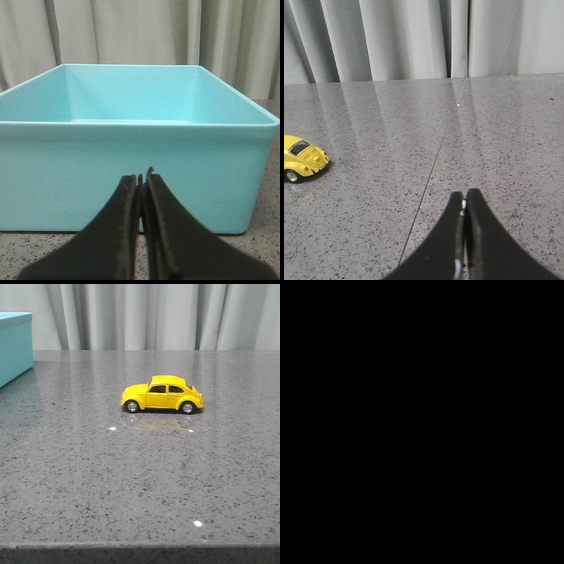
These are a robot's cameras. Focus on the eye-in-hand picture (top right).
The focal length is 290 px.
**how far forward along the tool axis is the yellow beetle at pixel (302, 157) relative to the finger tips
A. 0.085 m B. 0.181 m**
B

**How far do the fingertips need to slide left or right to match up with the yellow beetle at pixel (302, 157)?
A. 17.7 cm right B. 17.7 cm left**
B

